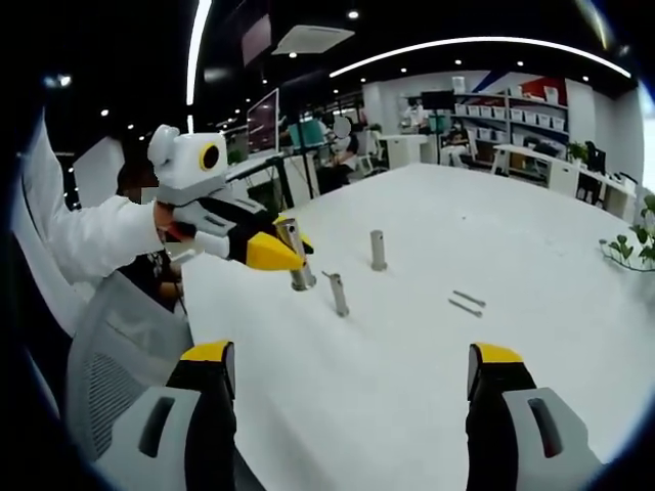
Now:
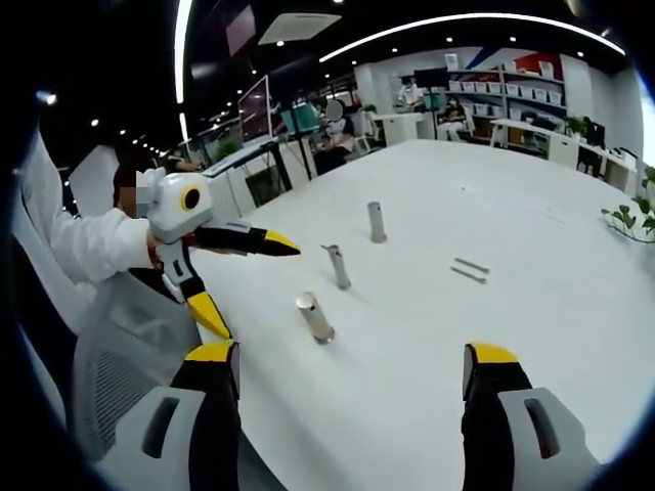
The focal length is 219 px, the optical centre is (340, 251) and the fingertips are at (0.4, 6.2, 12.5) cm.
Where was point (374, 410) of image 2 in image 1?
[366, 434]
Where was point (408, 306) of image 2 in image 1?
[405, 337]
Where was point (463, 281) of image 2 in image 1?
[460, 314]
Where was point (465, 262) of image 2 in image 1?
[462, 295]
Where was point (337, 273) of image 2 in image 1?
[336, 301]
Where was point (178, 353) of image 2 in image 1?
[169, 359]
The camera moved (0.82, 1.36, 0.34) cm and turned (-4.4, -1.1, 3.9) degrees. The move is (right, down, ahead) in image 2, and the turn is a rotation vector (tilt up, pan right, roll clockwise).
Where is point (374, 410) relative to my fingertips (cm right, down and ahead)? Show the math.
Same point in image 1: (366, 434)
Lens distortion: too large to triangulate
Estimated depth ~ 15.1 cm
Right of the camera ~ 2.9 cm
Down from the camera ~ 13.8 cm
From the fingertips = (right, down, depth) - fingertips = (2.9, 13.8, 15.1) - (0.4, 6.2, 12.5) = (2.5, 7.6, 2.6) cm
Between the fingers? no
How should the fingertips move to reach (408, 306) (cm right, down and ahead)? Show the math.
Same point in image 1: (405, 337)
Lens distortion: small
Corrected for the turn = (405, 337) rotated by (4.4, 1.1, -3.9) degrees = (413, 314)
Parallax in y = 314 - 306 = 8 px, too small to triangulate
Estimated depth ~ 23.5 cm
Right of the camera ~ 7.8 cm
Down from the camera ~ 6.3 cm
From the fingertips = (right, down, depth) - fingertips = (7.8, 6.3, 23.5) - (0.4, 6.2, 12.5) = (7.4, 0.1, 11.0) cm
Between the fingers? no
